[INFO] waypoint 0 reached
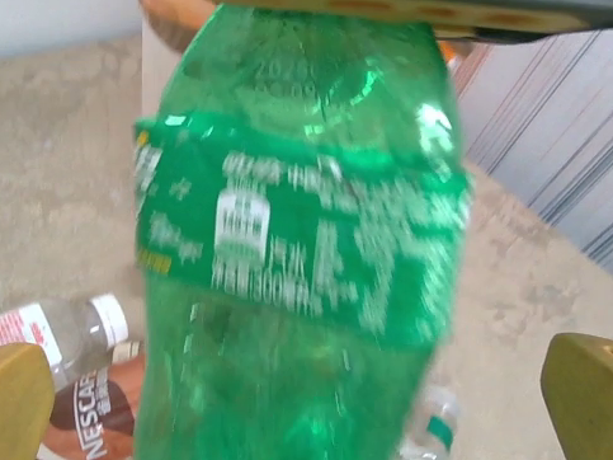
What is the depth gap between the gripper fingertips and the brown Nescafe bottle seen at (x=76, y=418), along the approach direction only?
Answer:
around 12.9 centimetres
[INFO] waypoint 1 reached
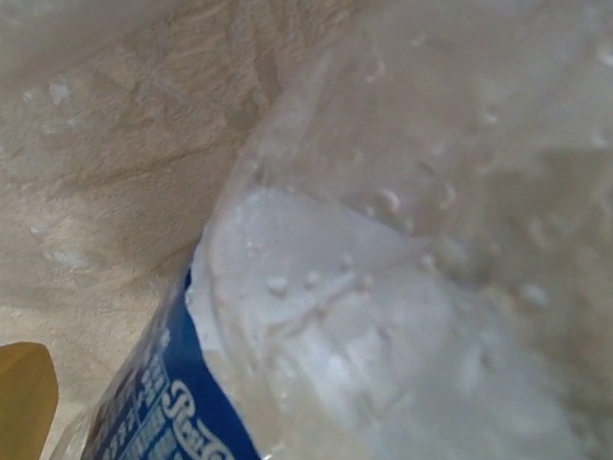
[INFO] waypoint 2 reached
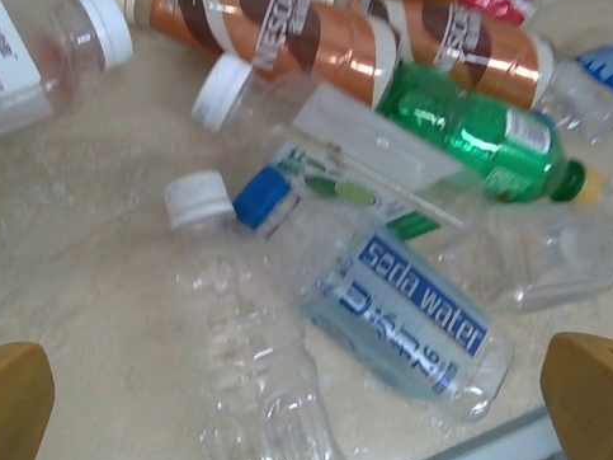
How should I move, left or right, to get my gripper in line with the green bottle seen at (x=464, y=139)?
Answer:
right
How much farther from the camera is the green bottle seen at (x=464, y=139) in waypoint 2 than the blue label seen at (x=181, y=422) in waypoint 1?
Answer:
22.3 centimetres
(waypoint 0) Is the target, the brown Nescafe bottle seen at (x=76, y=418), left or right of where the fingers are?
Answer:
left
